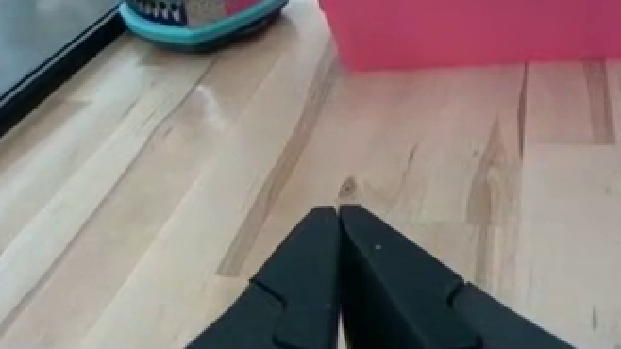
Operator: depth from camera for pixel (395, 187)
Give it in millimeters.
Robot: About 315 millimeters
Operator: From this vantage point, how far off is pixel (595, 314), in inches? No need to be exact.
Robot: About 9 inches
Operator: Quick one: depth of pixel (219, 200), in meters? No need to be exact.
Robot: About 0.33 meters
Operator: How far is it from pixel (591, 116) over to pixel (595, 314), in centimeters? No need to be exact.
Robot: About 13 centimeters
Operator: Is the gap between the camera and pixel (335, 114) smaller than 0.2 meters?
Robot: No
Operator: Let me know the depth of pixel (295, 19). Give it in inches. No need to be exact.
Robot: About 20 inches
